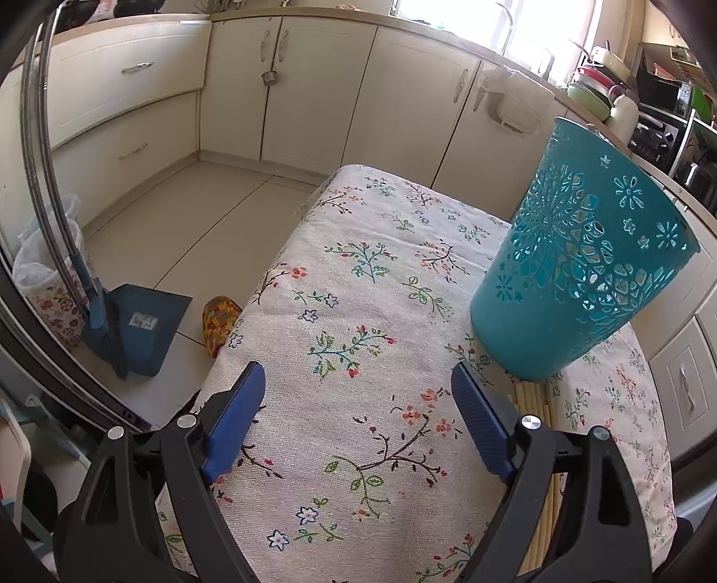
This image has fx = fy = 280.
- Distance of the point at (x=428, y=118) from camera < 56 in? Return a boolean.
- True
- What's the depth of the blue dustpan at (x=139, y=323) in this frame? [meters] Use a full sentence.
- Measured from the camera, the blue dustpan at (x=139, y=323) is 0.526 m away.
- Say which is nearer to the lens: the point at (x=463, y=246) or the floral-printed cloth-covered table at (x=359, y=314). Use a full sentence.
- Between the point at (x=463, y=246) and the floral-printed cloth-covered table at (x=359, y=314), the one more in the foreground is the floral-printed cloth-covered table at (x=359, y=314).
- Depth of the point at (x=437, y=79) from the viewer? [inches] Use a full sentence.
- The camera sees the point at (x=437, y=79) at a depth of 28.2 in.
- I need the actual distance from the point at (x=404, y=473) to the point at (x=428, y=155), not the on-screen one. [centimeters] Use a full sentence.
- The point at (x=428, y=155) lies at a distance from the point at (x=404, y=473) of about 103.9 cm.
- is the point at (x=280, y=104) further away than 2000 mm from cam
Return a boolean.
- False
